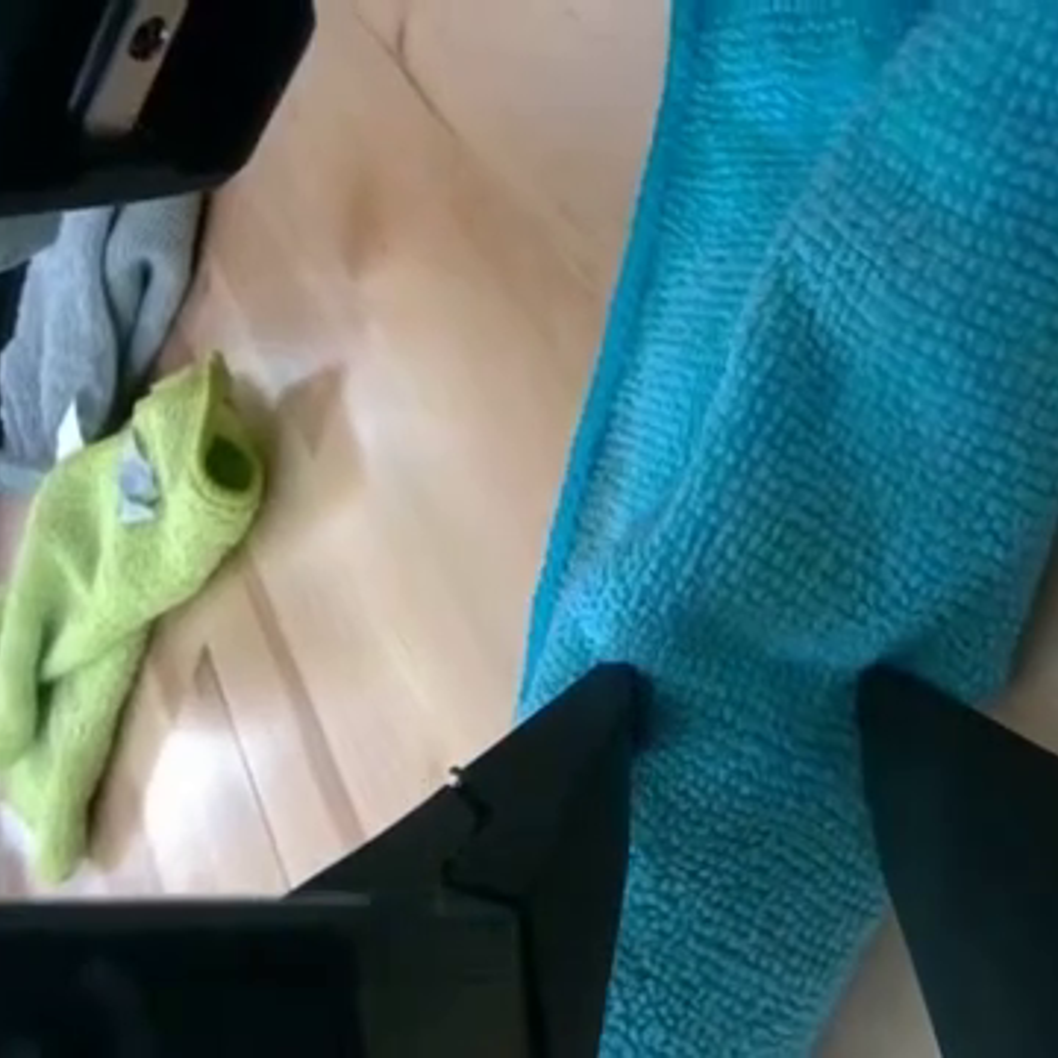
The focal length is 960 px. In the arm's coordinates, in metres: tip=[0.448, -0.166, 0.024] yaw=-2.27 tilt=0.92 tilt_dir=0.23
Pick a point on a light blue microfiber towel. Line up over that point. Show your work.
Light blue microfiber towel: at (924, 163)
Spot straight below the gripper: (749, 704)
Gap right in the image ≈ 0.029 m
Gap up in the image ≈ 0.053 m
Image right, in the arm's axes = (cos(yaw), sin(yaw)) = (cos(-2.27), sin(-2.27)) = (-0.644, -0.765)
Image up, in the arm's axes = (-sin(yaw), cos(yaw)) = (0.765, -0.644)
Move = gap right × image right + gap up × image up = 0.029 × (-0.644, -0.765) + 0.053 × (0.765, -0.644) = (0.022, -0.056) m
Target = tip + move = (0.448, -0.166) + (0.022, -0.056) = (0.470, -0.222) m
Length of the move = √(0.022² + (-0.056)²) = 0.060 m
Already lined up (within 0.02 m)? 0.060 ≥ 0.02, so no
